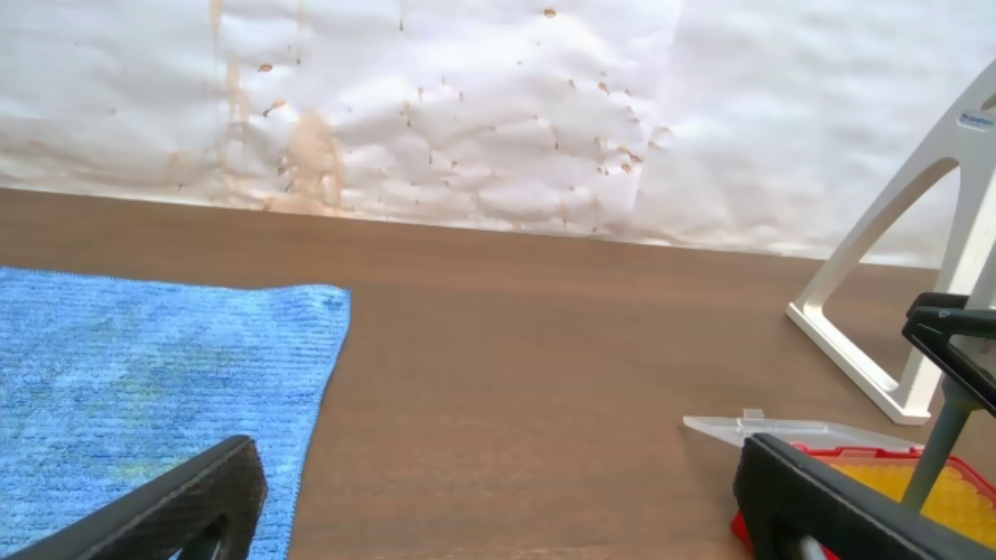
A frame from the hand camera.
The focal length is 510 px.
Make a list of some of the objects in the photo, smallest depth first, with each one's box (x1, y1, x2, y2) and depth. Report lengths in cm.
black handled tool: [903, 292, 996, 510]; 22.0 cm
blue cloth: [0, 268, 350, 560]; 32.2 cm
white plastic stand: [786, 62, 996, 425]; 37.2 cm

